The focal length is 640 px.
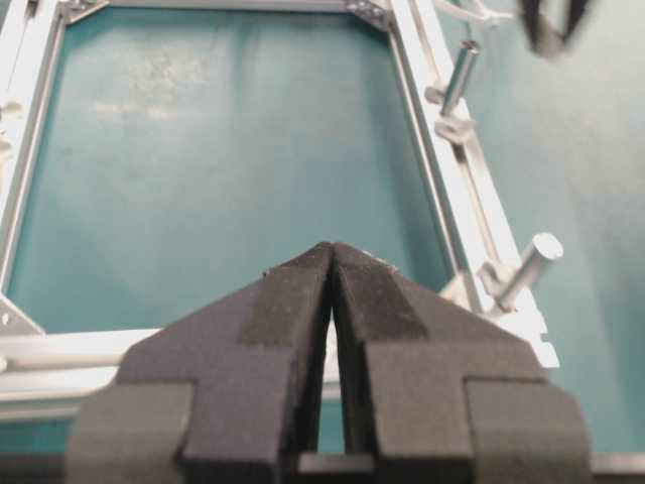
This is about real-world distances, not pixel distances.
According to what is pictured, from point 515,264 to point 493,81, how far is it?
20.2 centimetres

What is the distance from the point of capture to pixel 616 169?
0.445 metres

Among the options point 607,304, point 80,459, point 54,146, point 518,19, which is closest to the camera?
point 80,459

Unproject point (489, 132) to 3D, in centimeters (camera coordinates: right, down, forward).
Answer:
(12.7, -7.5, 45.5)

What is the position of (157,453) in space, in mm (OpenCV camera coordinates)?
(-16, 22, 66)

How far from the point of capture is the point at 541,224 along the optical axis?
15.98 inches

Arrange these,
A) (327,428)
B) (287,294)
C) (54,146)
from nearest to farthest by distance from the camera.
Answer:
(287,294) < (327,428) < (54,146)

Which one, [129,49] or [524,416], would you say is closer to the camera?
[524,416]

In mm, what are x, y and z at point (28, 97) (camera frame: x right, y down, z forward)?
(-176, -88, 397)

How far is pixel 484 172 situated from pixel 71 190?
250 millimetres

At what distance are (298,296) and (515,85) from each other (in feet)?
1.438

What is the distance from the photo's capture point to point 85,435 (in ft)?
0.222

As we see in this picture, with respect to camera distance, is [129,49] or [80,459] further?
[129,49]

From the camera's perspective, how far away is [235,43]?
48.9 centimetres

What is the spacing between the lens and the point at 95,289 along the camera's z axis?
0.344 m

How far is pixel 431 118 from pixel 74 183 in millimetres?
228

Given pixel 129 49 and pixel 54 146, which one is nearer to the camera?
pixel 54 146

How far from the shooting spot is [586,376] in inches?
13.43

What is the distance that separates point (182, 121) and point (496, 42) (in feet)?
0.881

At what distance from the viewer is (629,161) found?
0.452 m

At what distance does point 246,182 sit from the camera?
0.403 m

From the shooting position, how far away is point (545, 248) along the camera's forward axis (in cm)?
28.6

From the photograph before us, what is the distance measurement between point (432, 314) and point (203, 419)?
0.039 metres
